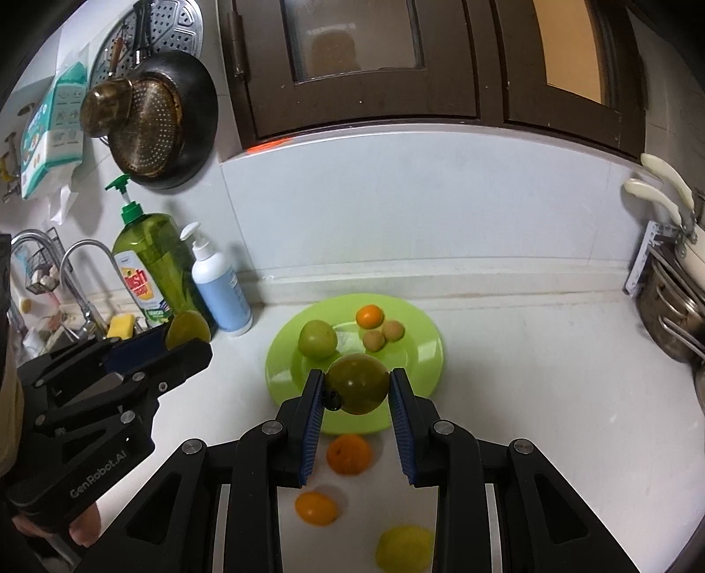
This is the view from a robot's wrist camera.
Less than 5 inches between the lens and the point at (440,463)? (Y/N)
Y.
Work out whether the point at (198,102) or the point at (201,294) is the more distant one.
point at (201,294)
If I'm looking through this camera, how far away is the point at (166,380)? Report lengths in inches.
4
How far does the camera sit from the point at (326,332)? Report lengths in inches.
13
At what distance from the camera does the point at (443,314) appear? Report lengths in inches.
15
Depth estimate for the point at (406,225), please. Report lengths in inches.
14
